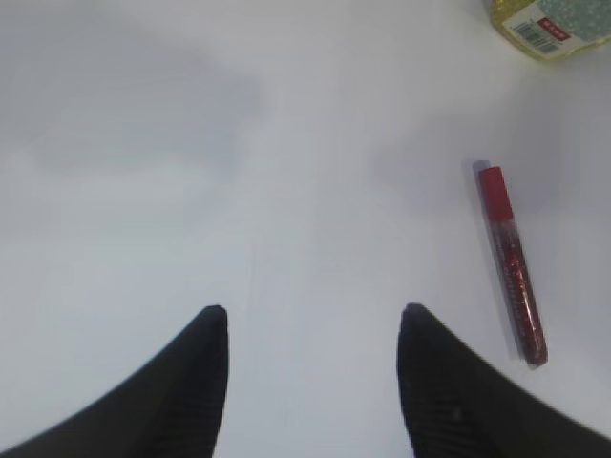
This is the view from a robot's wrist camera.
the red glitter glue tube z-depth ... 11.2 inches
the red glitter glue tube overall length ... 4.9 inches
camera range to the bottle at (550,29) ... 10.2 inches
